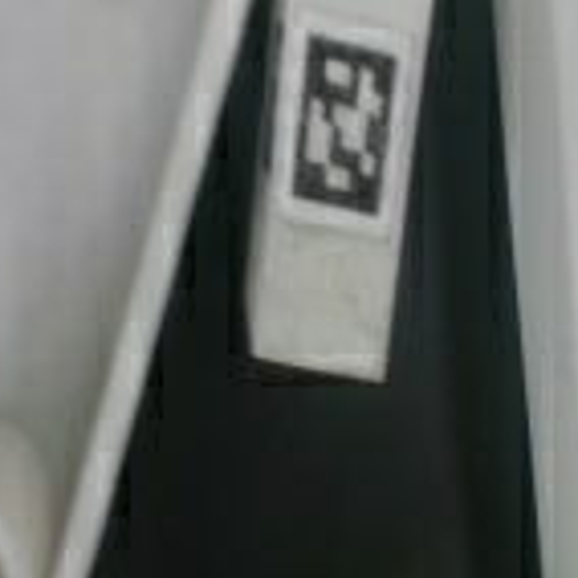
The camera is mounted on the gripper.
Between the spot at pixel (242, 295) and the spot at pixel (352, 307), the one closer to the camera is the spot at pixel (352, 307).
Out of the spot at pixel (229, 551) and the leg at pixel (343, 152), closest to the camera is the leg at pixel (343, 152).
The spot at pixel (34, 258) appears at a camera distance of 0.16 metres.
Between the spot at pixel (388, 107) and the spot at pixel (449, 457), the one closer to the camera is the spot at pixel (388, 107).
